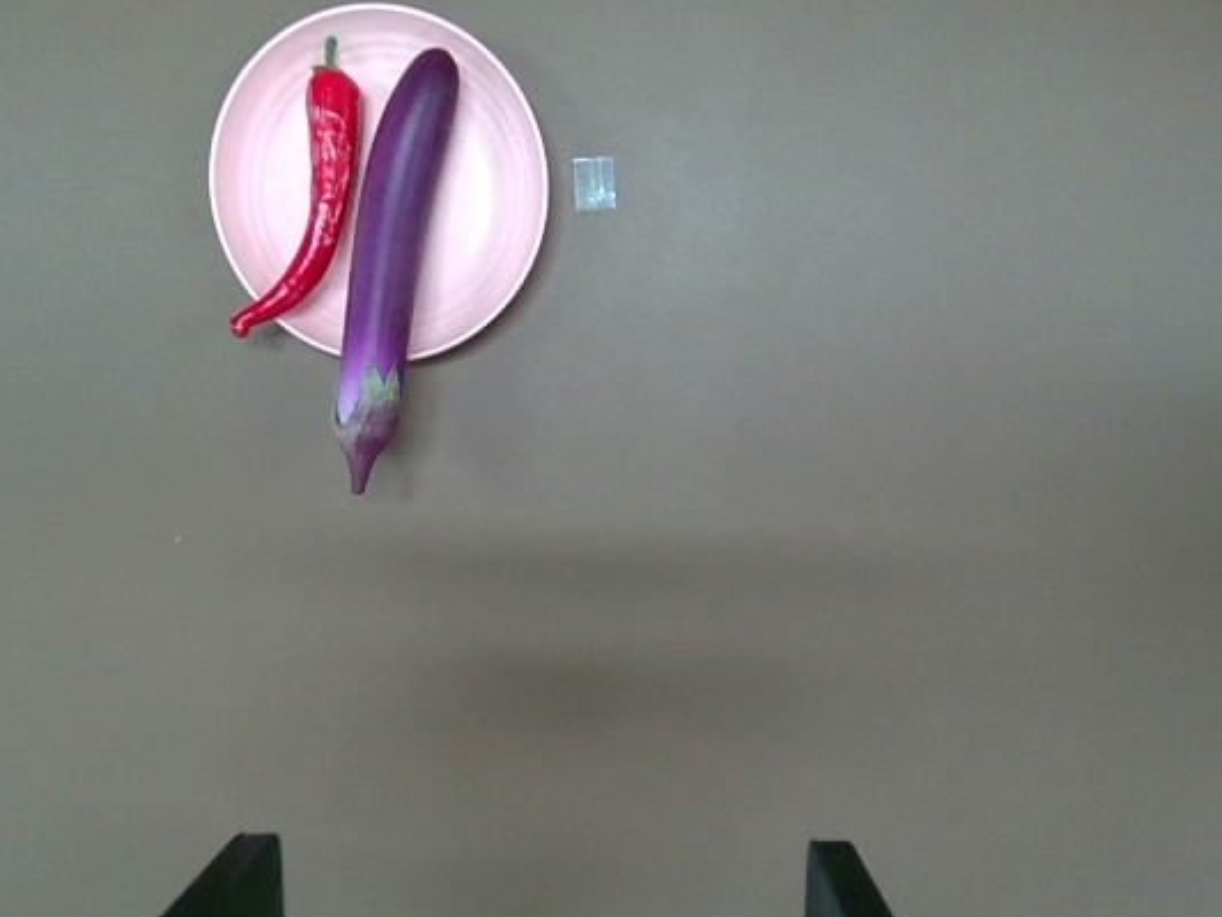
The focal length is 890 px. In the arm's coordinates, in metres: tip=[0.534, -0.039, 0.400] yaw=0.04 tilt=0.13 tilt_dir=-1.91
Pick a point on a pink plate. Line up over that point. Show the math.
Pink plate: pixel (488, 221)
Going straight down, the gripper lands at: (618, 485)
Offset right in the picture ≈ -0.075 m
Offset up in the picture ≈ 0.159 m
Picture right, in the arm's axes = (cos(yaw), sin(yaw)) = (cos(0.04), sin(0.04)) = (0.999, 0.040)
Picture up, in the arm's axes = (-sin(yaw), cos(yaw)) = (-0.040, 0.999)
Move = offset right * picture right + offset up * picture up = -0.075 * (0.999, 0.040) + 0.159 * (-0.040, 0.999) = (-0.081, 0.156) m
Goal = tip + move = (0.534, -0.039) + (-0.081, 0.156) = (0.453, 0.117) m
Length of the move = sqrt((-0.081)^2 + 0.156^2) = 0.176 m
Already lined up (within 0.02 m)? 0.176 >= 0.02, so no
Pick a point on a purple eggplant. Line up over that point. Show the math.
Purple eggplant: pixel (410, 141)
Going straight down, the gripper lands at: (618, 485)
Offset right in the picture ≈ -0.111 m
Offset up in the picture ≈ 0.200 m
Picture right, in the arm's axes = (cos(yaw), sin(yaw)) = (cos(0.04), sin(0.04)) = (0.999, 0.040)
Picture up, in the arm's axes = (-sin(yaw), cos(yaw)) = (-0.040, 0.999)
Move = offset right * picture right + offset up * picture up = -0.111 * (0.999, 0.040) + 0.200 * (-0.040, 0.999) = (-0.119, 0.195) m
Goal = tip + move = (0.534, -0.039) + (-0.119, 0.195) = (0.415, 0.156) m
Length of the move = sqrt((-0.119)^2 + 0.195^2) = 0.228 m
Already lined up (within 0.02 m)? 0.228 >= 0.02, so no
